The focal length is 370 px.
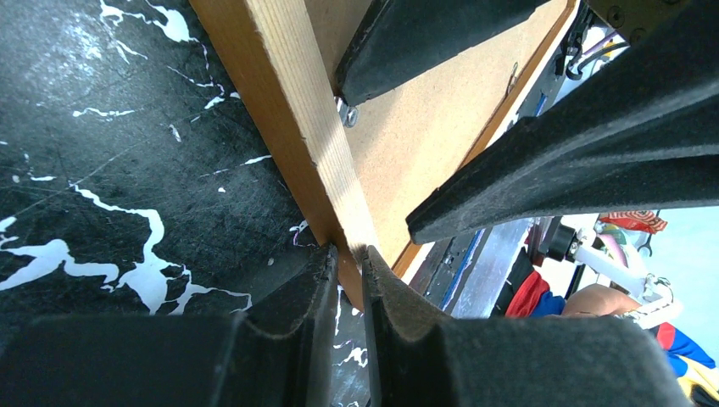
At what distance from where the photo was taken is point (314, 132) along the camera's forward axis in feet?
0.32

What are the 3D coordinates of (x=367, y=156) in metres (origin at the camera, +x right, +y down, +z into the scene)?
(0.006, -0.021, 0.149)

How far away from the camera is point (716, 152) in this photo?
6.8 cm

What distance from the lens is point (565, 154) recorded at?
70 millimetres

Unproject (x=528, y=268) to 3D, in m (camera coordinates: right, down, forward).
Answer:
(0.537, 0.187, 1.114)

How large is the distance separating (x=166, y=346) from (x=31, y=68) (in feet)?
0.20

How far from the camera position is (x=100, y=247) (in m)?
0.08

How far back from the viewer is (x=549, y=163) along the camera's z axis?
7.1 cm

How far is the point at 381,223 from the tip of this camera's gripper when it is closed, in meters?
0.04

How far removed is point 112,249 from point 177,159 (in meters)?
0.03

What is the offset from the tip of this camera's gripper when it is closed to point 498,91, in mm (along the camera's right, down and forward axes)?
(102, -96, 100)

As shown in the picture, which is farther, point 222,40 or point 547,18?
point 547,18

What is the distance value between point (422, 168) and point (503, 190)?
0.12 m

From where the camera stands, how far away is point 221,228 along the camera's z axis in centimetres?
11.0

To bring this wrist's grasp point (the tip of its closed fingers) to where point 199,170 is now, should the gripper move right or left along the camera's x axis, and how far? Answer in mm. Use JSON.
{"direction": "left", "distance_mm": 38}

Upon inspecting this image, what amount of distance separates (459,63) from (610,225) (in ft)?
8.14

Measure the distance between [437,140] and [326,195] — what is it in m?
0.10

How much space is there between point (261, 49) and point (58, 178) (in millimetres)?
48

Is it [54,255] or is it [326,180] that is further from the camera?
[326,180]

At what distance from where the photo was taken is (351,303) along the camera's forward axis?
196 mm

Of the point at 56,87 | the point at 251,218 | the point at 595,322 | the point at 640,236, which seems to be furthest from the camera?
the point at 640,236

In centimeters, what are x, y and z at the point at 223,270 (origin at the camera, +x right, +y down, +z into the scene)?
(-4.1, 2.0, 11.7)

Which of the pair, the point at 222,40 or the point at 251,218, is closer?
the point at 222,40

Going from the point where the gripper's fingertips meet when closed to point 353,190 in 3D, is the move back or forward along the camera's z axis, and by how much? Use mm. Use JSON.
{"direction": "back", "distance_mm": 26}

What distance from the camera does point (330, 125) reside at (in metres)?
0.10

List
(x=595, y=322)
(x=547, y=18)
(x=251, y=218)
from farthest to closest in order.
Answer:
(x=547, y=18) → (x=251, y=218) → (x=595, y=322)

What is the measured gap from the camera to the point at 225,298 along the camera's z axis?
12.2cm
